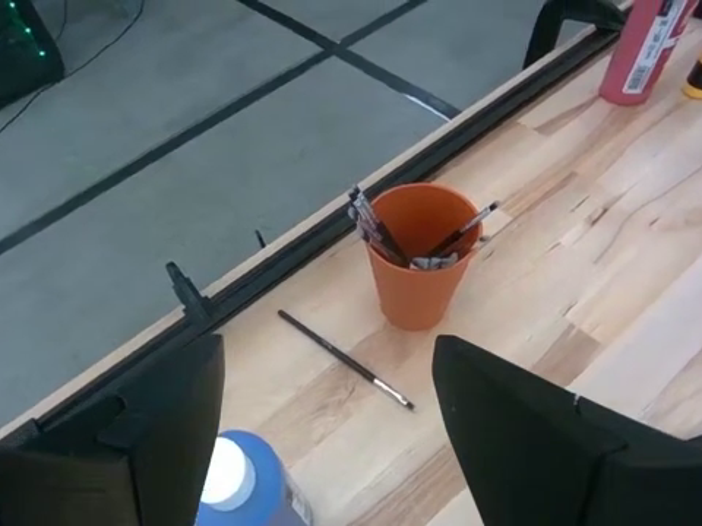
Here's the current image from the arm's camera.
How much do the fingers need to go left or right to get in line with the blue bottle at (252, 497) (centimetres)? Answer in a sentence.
The lateral offset of the blue bottle at (252, 497) from the gripper fingertips is 3.0cm to the left.
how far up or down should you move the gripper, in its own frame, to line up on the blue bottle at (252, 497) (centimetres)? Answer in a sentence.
The up/down offset of the blue bottle at (252, 497) from the tool axis, in the tool frame, is 11.5cm down.
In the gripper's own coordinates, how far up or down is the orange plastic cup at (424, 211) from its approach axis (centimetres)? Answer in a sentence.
The gripper's vertical error to the orange plastic cup at (424, 211), expressed in its own frame, is 2.7cm down.
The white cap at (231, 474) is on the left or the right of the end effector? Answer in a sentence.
From the hand's current position, the white cap at (231, 474) is to the left.
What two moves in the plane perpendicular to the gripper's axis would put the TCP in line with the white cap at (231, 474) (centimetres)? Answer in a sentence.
The in-plane displacement from the gripper axis to the white cap at (231, 474) amounts to 3.7cm to the left and 9.4cm down.
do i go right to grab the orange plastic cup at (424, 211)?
Yes.
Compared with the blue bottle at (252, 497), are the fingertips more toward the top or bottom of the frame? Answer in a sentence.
The fingertips are nearer the top of the frame than the blue bottle at (252, 497).
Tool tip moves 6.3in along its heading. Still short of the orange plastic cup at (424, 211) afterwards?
Yes.
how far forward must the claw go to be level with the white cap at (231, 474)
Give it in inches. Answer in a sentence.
In the gripper's forward direction, the gap from the tips to the white cap at (231, 474) measures 2.4in.
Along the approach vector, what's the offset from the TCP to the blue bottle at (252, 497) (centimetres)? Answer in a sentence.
Along where the gripper points, the separation between its tips and the blue bottle at (252, 497) is 6.8cm.
